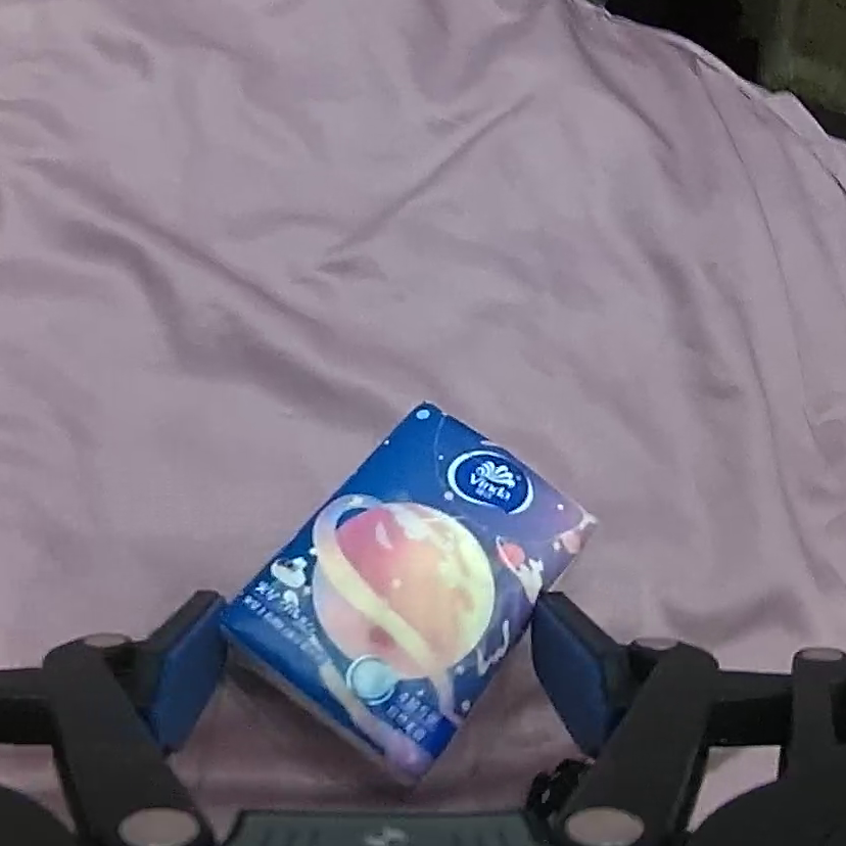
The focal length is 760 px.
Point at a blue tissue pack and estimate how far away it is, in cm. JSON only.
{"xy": [387, 613], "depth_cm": 14.5}
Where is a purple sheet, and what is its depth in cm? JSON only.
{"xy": [24, 222], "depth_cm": 20.2}
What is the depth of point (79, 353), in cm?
18.9
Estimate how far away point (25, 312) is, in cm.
19.1
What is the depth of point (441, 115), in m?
0.23
